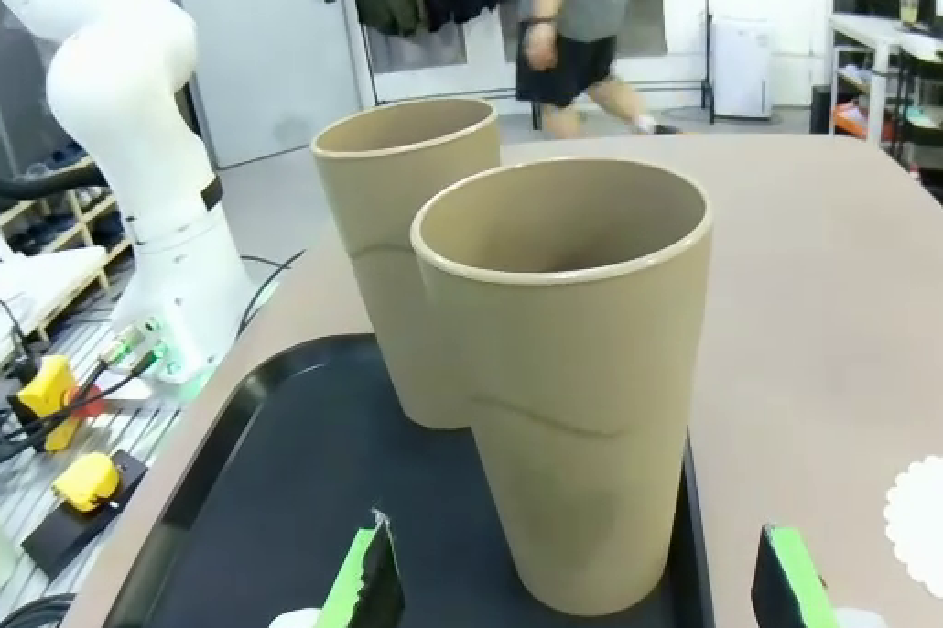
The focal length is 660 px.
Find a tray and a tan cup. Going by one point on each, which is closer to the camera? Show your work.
Tray: pixel (312, 447), depth ≈ 34.5 cm
Tan cup: pixel (592, 345), depth ≈ 16.3 cm
Compare the depths: 16.3 < 34.5
Closer to the camera: tan cup
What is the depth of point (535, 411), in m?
0.179
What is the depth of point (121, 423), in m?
0.604
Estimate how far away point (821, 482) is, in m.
0.300
